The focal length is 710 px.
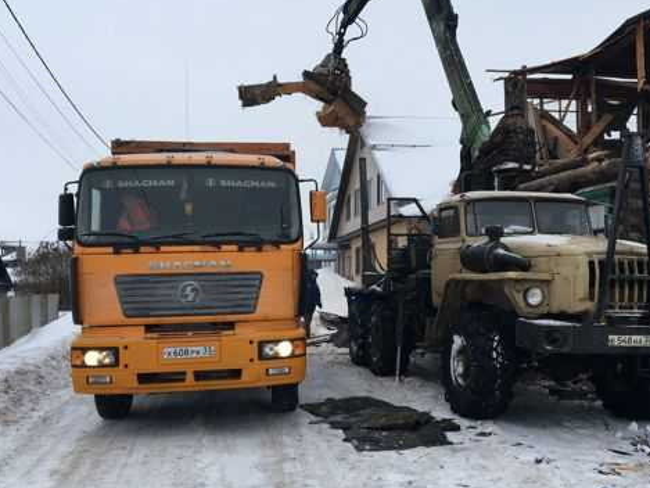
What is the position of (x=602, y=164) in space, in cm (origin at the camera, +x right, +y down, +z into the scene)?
(498, -143, 1268)

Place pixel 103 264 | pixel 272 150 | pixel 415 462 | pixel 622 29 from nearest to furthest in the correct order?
pixel 415 462 → pixel 103 264 → pixel 272 150 → pixel 622 29

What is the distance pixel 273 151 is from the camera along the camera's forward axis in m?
8.97

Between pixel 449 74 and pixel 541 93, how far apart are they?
21.9ft

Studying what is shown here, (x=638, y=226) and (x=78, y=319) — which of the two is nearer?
(x=78, y=319)

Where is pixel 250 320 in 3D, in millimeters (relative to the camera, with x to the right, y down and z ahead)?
(-754, 777, 7208)

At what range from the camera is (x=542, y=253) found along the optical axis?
690cm

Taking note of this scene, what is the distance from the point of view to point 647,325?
6.51 m

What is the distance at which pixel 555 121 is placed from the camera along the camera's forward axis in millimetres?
19195

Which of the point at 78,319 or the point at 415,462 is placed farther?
the point at 78,319

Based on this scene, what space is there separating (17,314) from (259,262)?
44.3 ft

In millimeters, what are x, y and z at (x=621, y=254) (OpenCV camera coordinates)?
(2824, 99, 6696)

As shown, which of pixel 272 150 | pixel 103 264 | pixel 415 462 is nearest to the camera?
pixel 415 462

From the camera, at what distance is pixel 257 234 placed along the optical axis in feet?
24.2

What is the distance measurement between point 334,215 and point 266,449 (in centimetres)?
2998

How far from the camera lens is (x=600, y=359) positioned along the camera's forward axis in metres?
7.04

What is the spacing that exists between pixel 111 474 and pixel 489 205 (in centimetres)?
512

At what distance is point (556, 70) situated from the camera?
17480mm

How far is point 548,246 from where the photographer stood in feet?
22.9

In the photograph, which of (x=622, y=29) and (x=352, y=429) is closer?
(x=352, y=429)

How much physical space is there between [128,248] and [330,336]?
33.7 feet

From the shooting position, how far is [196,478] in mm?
5671

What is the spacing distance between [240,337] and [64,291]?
84.0ft
